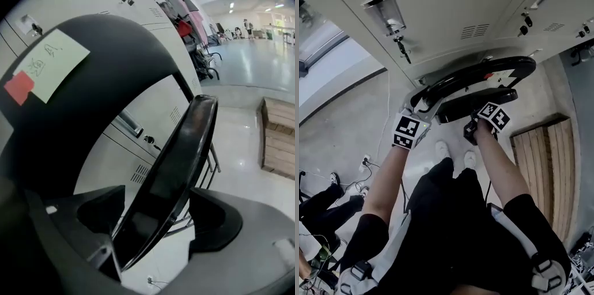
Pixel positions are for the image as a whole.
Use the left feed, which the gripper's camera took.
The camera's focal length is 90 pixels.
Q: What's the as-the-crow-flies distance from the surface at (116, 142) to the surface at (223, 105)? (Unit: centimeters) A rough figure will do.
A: ~131 cm
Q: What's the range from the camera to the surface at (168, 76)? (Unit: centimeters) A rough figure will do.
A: ~27 cm
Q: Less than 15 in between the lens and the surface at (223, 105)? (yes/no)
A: no
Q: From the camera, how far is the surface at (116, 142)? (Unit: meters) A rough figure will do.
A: ~0.23 m
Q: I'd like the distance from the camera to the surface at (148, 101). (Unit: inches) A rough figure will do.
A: ~10 in
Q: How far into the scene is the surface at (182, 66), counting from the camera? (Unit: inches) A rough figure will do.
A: ~12 in
